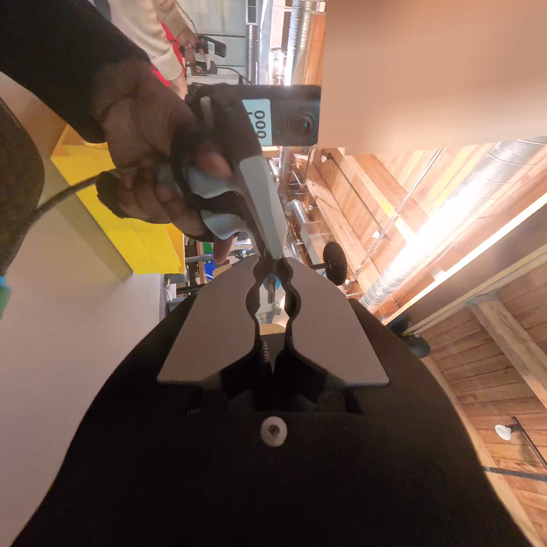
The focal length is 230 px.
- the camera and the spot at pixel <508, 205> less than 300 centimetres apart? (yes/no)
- yes
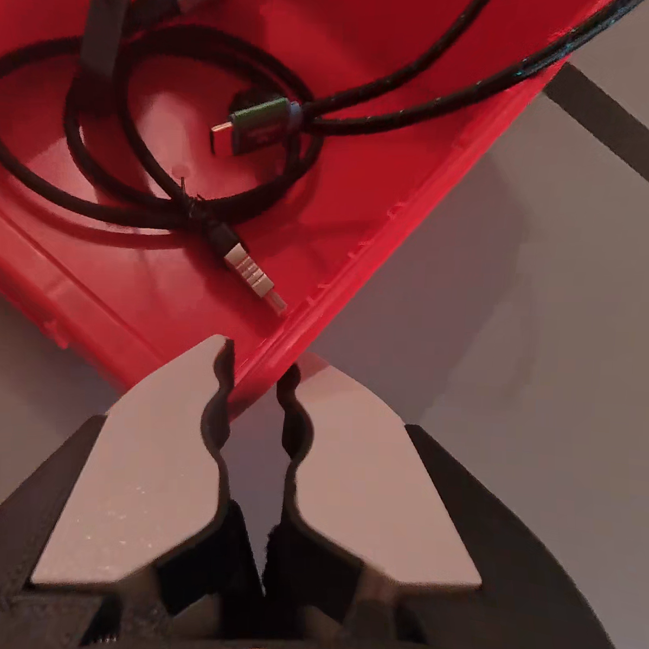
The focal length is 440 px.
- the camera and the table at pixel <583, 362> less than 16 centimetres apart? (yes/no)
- no
